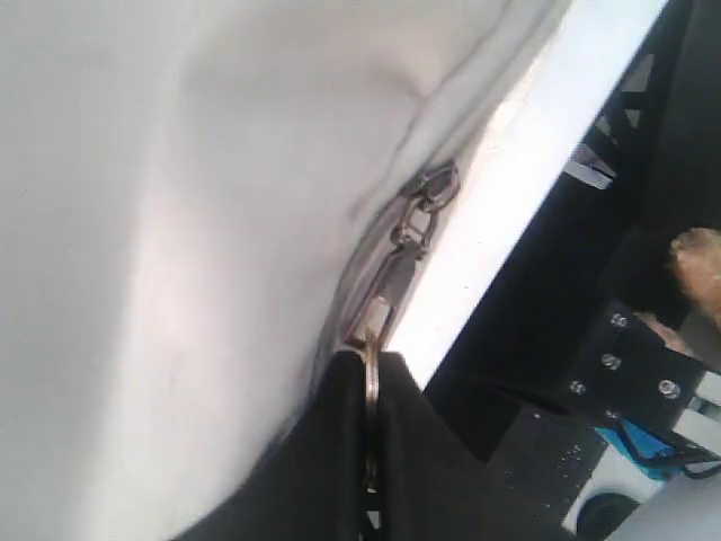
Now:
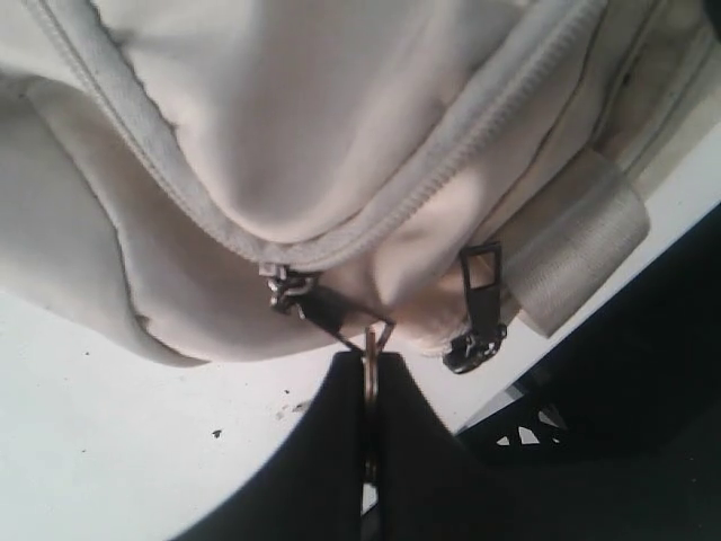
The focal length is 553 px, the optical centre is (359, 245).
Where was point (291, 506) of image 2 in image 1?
on the gripper
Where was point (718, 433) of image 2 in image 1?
[516, 448]
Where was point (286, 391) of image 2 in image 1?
out of view
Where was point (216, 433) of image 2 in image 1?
out of view
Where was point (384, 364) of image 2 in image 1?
on the gripper
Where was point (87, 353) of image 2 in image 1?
out of view
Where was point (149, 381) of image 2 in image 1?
out of view
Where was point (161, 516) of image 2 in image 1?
out of view
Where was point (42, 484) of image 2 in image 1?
out of view
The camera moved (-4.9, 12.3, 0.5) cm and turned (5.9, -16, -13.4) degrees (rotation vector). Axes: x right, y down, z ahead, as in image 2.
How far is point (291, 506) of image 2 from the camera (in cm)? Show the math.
In image 1: it moves with the camera, so can't triangulate
Depth by eye ≈ 6.5 cm
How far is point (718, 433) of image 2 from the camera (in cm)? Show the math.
In image 1: (516, 448)
Lens distortion: small
With the camera's turn undone = (516, 448) rotated by (-5.9, 16, 13.4) degrees = (643, 602)
Disparity in y = 602 - 433 = 169 px
Pixels from centre = 602 - 245 = 357 px
Depth = (focal length × move down - pixels from centre × move ahead) / disparity = (553 × 12.3 - 357 × 0.5) / 169 = (6801.9 - 178.5) / 169 = 6623.4 / 169 = 39.2 cm
